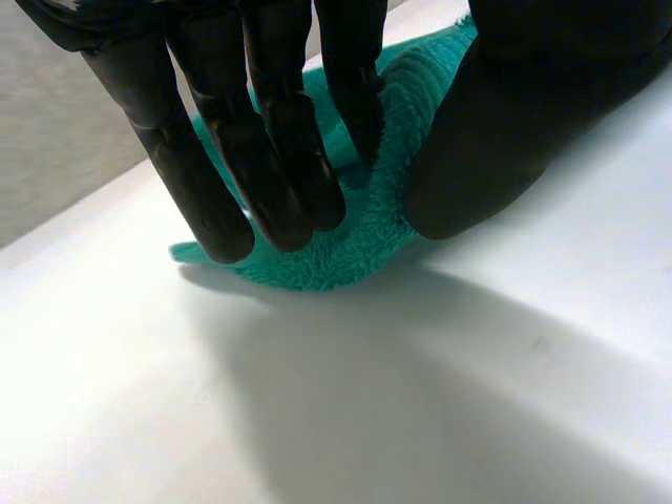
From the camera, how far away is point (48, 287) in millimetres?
407

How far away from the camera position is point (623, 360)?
0.197 metres

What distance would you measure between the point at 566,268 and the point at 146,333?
296 mm

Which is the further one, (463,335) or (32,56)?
(32,56)

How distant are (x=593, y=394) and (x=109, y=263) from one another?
1.345 feet

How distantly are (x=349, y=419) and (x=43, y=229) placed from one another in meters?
0.499

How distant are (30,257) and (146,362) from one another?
28.8 cm

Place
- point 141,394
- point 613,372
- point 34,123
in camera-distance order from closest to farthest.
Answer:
point 613,372, point 141,394, point 34,123

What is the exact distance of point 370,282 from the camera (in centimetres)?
28.0

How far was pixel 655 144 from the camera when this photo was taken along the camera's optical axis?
0.297 metres

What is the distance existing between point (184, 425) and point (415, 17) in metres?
0.697

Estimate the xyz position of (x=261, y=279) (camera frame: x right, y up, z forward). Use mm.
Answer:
(-57, -18, 312)

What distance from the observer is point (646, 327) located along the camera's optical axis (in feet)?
0.675

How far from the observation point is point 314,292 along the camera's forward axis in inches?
11.42

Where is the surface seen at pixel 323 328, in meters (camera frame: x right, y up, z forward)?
(-0.008, -0.047, 0.265)

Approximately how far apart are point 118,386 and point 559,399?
272 mm

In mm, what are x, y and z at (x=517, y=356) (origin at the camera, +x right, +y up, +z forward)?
(94, -53, 214)

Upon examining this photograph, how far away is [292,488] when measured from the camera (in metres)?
0.200

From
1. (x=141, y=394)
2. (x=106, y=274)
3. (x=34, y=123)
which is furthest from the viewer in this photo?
(x=34, y=123)

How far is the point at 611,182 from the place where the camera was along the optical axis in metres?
0.283

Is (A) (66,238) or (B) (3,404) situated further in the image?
(A) (66,238)

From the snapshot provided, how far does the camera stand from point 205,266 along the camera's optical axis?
35.5cm
